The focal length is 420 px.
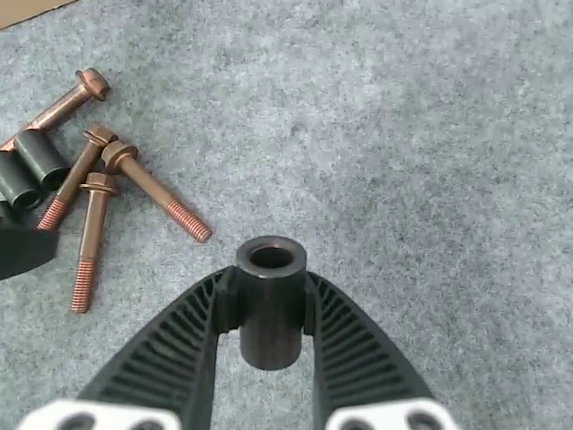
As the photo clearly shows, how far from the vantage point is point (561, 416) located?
0.609ft

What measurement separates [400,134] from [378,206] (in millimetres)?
42

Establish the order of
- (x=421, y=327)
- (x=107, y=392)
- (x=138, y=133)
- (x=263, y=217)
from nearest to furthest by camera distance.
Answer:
(x=107, y=392)
(x=421, y=327)
(x=263, y=217)
(x=138, y=133)

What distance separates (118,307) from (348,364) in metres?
0.169

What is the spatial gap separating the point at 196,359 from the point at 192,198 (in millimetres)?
151

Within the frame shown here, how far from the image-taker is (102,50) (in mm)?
264

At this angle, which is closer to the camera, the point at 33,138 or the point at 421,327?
the point at 421,327

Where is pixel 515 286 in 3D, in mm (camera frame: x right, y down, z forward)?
(111, 34, 200)

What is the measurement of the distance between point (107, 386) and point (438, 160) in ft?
0.621

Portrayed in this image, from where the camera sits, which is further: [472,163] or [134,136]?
[134,136]

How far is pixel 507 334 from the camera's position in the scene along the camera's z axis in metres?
0.196

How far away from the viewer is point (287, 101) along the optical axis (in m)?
0.238

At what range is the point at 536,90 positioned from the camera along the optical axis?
0.721 feet

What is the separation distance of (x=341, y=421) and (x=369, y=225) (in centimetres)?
14.8

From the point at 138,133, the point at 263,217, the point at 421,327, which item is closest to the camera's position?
the point at 421,327

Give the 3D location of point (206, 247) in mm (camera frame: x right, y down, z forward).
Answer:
(-43, 17, 226)

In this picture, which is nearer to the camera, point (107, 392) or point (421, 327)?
point (107, 392)

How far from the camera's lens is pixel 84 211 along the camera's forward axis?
241 mm

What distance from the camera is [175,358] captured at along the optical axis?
9.1 centimetres

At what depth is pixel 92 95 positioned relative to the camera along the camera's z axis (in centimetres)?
24.7

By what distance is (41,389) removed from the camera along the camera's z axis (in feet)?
0.725

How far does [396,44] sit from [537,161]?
3.90 inches

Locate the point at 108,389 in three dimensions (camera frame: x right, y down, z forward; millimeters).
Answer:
(-34, 34, 81)
